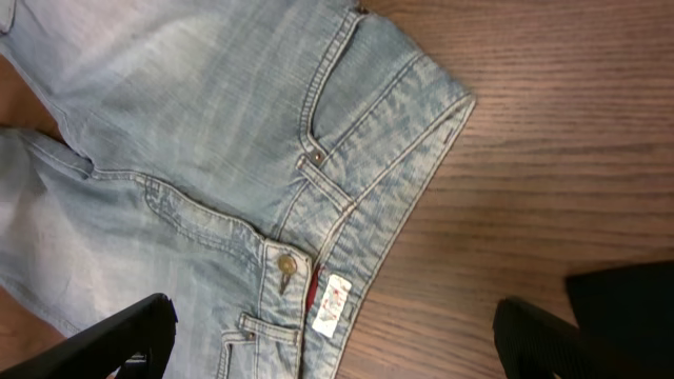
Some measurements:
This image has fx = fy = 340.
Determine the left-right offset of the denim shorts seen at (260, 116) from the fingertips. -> left 6.2 centimeters
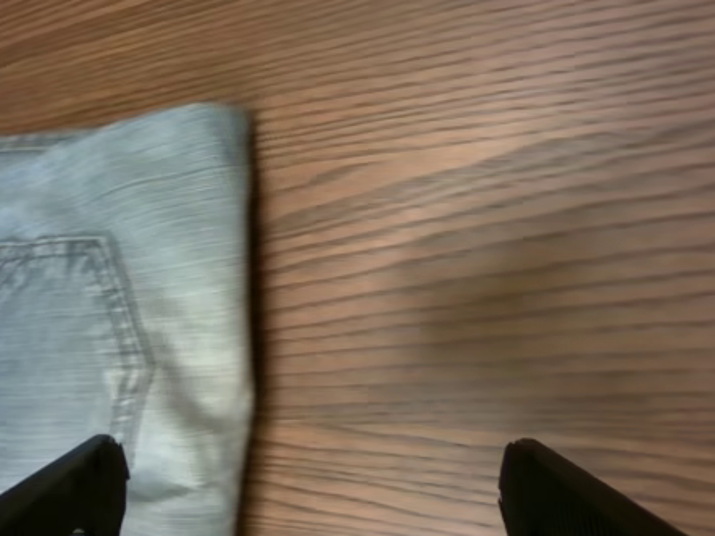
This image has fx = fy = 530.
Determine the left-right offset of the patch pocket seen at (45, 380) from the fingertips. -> left 12.3 centimeters
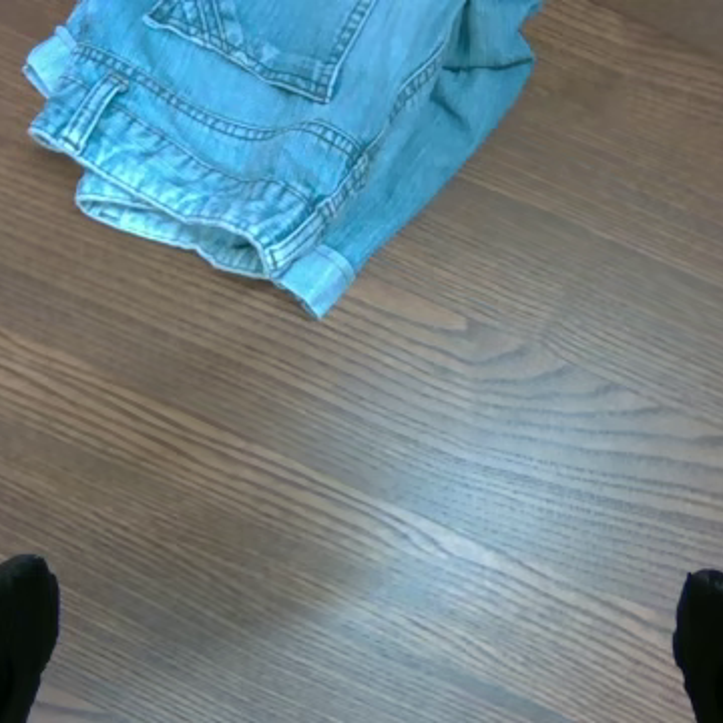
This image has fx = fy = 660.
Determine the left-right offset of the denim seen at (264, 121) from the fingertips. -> left 6.3 centimeters
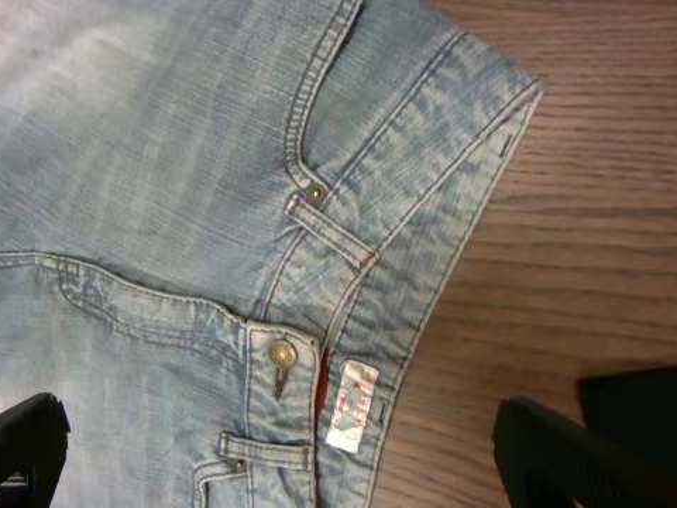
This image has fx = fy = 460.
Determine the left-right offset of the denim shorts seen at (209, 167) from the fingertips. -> left 4.3 centimeters
